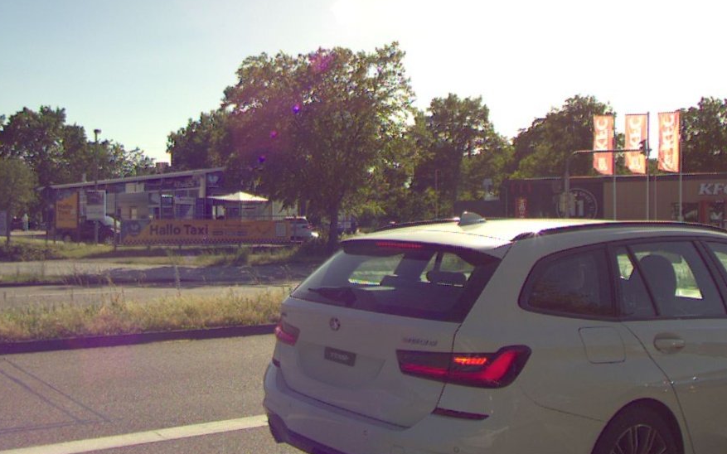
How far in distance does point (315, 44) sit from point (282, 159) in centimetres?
469

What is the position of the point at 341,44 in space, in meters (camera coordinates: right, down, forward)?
(-0.94, -6.96, 32.53)

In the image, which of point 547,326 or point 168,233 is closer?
point 547,326

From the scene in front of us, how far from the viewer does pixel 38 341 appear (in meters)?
8.24

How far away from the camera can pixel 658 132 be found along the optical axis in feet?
198

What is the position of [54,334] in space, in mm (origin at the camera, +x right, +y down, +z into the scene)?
(-3342, 1128, 8461)

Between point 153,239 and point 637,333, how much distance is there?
31.3 meters

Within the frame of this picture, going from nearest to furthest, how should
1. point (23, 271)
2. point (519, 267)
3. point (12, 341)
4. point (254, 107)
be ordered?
point (519, 267) → point (12, 341) → point (23, 271) → point (254, 107)

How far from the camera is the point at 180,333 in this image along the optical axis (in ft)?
30.1

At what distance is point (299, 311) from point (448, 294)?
820mm

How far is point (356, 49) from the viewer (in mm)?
33707

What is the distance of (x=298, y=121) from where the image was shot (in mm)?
31710

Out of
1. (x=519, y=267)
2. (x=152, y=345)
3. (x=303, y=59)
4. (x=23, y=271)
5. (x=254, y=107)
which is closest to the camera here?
(x=519, y=267)

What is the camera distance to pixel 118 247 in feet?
103

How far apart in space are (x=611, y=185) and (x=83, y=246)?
197ft

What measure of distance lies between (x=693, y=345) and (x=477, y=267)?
48.1 inches

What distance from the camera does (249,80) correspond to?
31.2 m

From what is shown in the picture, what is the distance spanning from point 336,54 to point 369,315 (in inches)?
1130

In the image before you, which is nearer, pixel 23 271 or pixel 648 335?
pixel 648 335

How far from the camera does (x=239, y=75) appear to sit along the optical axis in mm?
33179

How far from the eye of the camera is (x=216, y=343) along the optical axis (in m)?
8.86

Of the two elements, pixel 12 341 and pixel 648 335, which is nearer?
pixel 648 335

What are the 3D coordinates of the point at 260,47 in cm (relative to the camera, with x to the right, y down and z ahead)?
(-398, -664, 3104)
